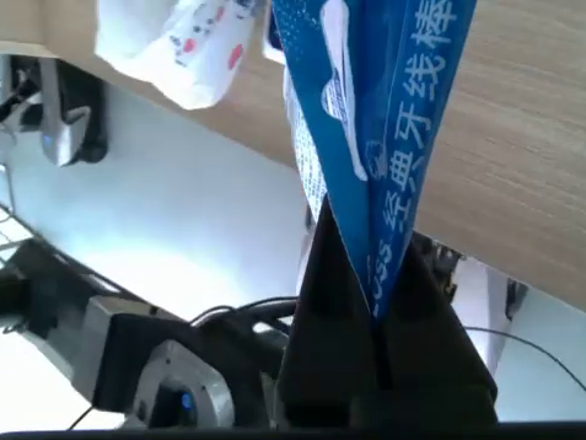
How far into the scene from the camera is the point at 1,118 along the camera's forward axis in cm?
179.7

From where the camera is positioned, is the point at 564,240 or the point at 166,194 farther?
the point at 166,194

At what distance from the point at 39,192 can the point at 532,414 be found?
2840 mm

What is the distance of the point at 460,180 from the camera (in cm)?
33.5

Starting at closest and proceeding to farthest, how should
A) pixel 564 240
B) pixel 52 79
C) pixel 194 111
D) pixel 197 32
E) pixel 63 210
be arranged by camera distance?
pixel 564 240, pixel 197 32, pixel 194 111, pixel 52 79, pixel 63 210

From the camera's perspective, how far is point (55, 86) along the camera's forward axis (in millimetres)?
1744

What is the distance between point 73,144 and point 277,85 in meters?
1.734

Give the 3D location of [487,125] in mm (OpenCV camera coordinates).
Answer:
(157, -76, 313)

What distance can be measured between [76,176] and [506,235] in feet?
7.976

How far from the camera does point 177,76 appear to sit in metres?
0.420

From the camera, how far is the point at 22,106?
1.835 meters

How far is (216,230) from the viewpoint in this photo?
1725 mm

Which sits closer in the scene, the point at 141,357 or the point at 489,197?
the point at 489,197

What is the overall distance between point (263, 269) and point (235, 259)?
15.2cm

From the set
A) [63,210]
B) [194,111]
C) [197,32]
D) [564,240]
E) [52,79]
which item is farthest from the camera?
[63,210]

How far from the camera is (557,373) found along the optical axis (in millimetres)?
1032

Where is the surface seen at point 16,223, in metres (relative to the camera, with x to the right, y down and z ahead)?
(-1.923, 0.021, 2.914)

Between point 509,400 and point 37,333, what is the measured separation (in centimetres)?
118.0

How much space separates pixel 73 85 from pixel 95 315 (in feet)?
5.230

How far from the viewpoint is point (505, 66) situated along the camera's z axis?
0.970 feet

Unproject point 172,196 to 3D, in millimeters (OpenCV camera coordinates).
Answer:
(-537, -108, 1846)

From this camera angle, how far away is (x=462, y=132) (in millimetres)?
325

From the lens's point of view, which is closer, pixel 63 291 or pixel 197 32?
pixel 197 32
